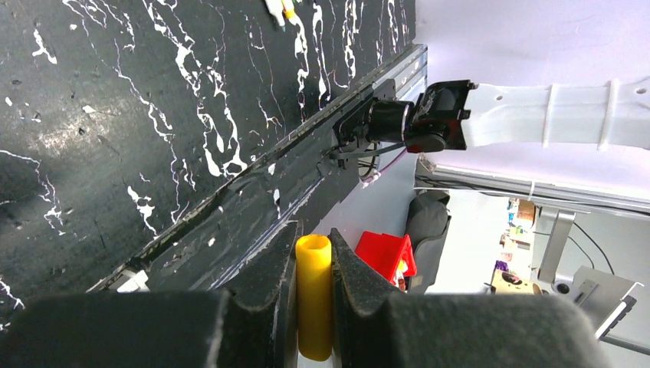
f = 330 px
please estimate depth for the spot at column 80, row 261
Answer: 19.7 centimetres
How far does the spot at column 32, row 270 lie from the point of view of this shot?
Answer: 17.8 centimetres
From where this photo was taken, how far away is the spot at column 440, row 205?
Answer: 80.3 centimetres
So is the spot at column 123, row 271 further from the camera than 50 centimetres, would you say? Return a boolean.
Answer: False
